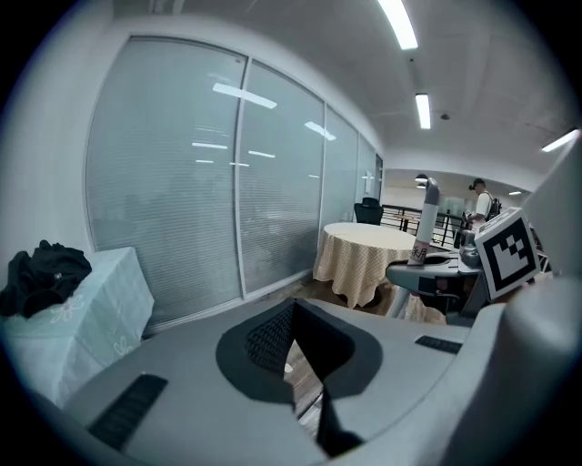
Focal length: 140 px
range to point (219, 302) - 111cm
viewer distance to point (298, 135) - 129cm
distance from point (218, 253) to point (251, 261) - 32cm
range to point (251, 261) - 125cm
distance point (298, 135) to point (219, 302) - 185cm
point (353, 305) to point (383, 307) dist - 51cm
